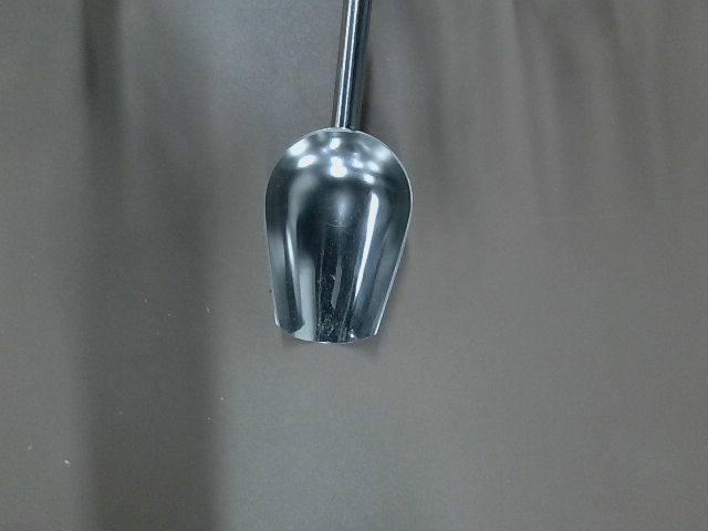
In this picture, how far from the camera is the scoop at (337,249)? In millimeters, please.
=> Roughly 341 millimetres.
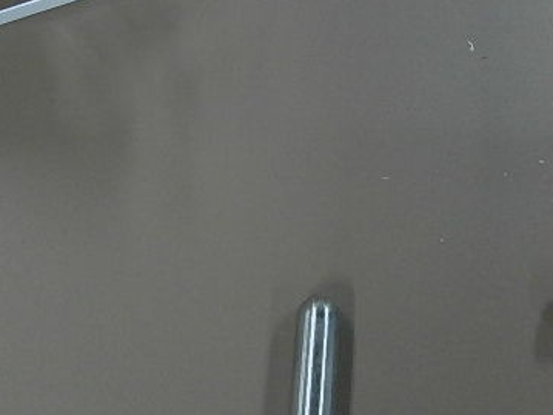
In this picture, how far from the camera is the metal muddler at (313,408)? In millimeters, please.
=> Roughly 396 millimetres.
